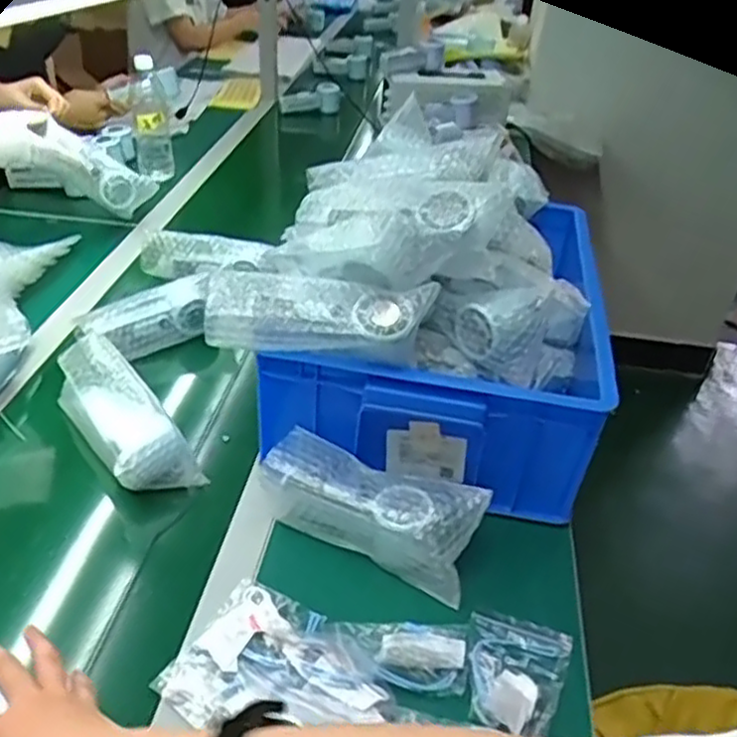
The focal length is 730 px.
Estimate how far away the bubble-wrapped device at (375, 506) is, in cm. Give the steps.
Edges: (260, 471), (471, 540)
Real size ≈ 21.4 cm
Size in pixels = sqrt((471 - 260)^2 + (540 - 471)^2) = 222 px
Distance = focal length * real size / size in pixels = 730 * 21.4 / 222 = 70.4 cm
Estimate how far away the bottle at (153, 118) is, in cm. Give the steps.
Edges: (144, 53), (158, 183)
Real size ≈ 24.3 cm
Size in pixels = sqrt((158 - 144)^2 + (183 - 53)^2) = 131 px
Distance = focal length * real size / size in pixels = 730 * 24.3 / 131 = 135.4 cm
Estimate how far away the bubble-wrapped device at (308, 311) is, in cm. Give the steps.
Edges: (205, 310), (420, 323)
Real size ≈ 19.9 cm
Size in pixels = sqrt((420 - 205)^2 + (323 - 310)^2) = 215 px
Distance = focal length * real size / size in pixels = 730 * 19.9 / 215 = 67.6 cm
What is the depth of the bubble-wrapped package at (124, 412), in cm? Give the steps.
Edges: (76, 339), (188, 488)
Real size ≈ 20.1 cm
Size in pixels = sqrt((188 - 76)^2 + (488 - 339)^2) = 186 px
Distance = focal length * real size / size in pixels = 730 * 20.1 / 186 = 78.9 cm
